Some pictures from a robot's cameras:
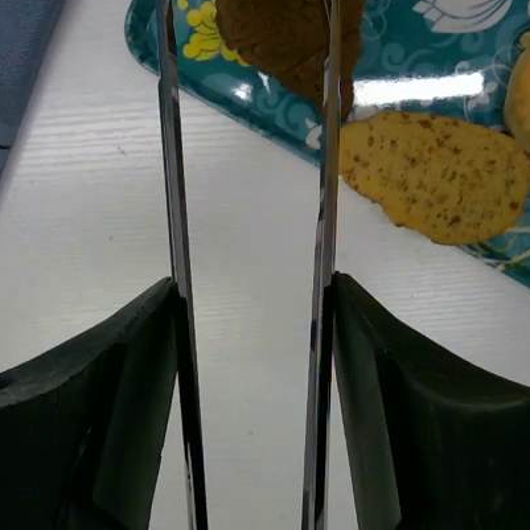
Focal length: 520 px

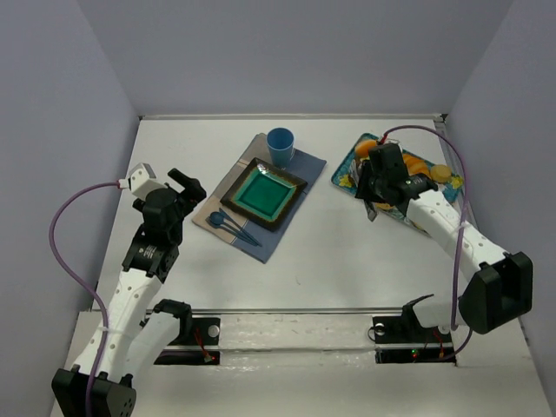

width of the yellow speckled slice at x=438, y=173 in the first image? 5.9 centimetres
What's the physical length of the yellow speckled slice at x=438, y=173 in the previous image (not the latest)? 9.3 centimetres
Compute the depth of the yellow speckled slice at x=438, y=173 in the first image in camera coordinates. 26.1 centimetres
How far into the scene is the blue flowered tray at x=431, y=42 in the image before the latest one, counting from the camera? 27.3 centimetres
